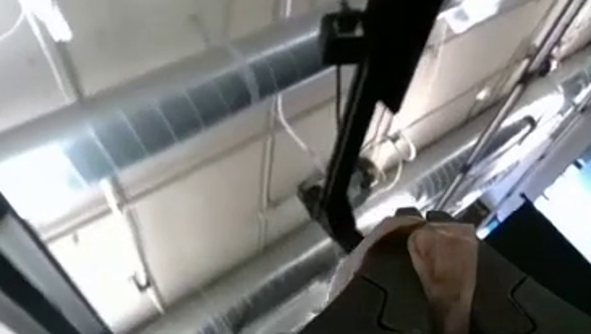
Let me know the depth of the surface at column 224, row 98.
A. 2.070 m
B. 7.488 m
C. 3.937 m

A

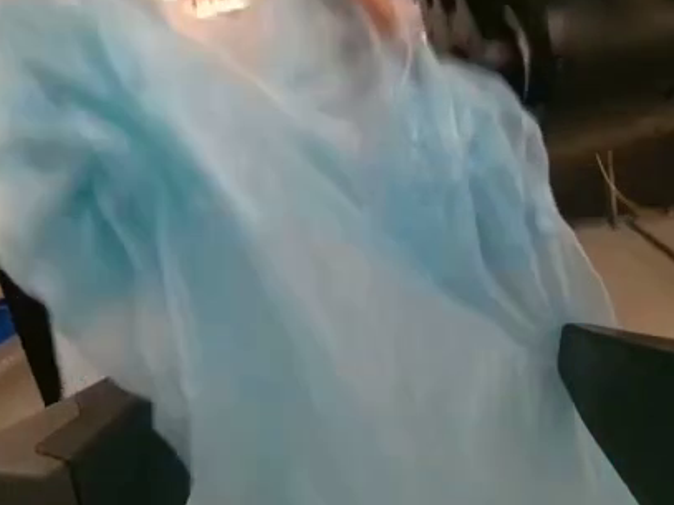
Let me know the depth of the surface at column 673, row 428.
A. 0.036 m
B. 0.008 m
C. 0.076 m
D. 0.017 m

C

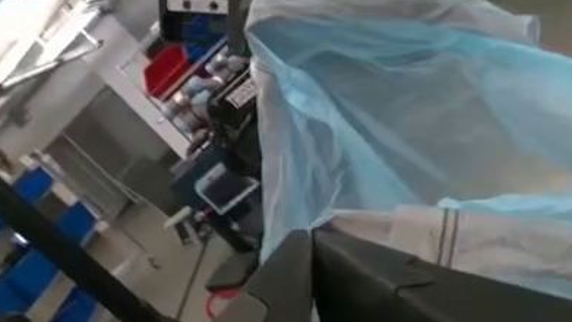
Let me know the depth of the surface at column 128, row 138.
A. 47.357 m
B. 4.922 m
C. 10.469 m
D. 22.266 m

B

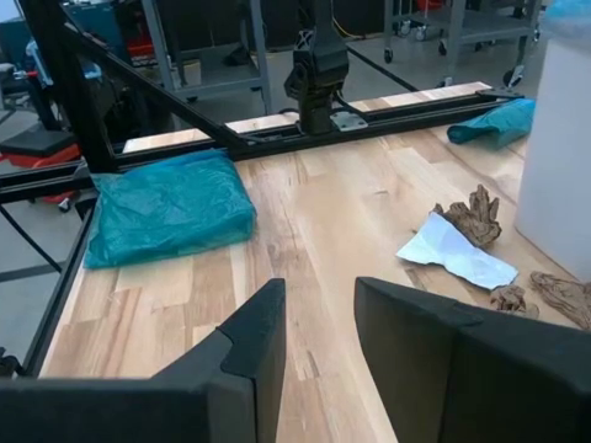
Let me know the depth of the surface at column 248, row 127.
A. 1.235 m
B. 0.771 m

B

